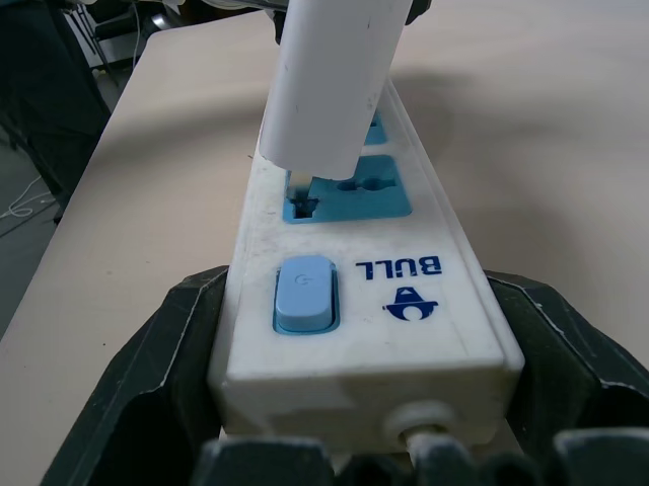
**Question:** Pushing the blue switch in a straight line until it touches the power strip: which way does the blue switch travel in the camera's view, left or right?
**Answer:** right

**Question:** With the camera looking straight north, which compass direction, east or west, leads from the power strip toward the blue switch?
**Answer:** west

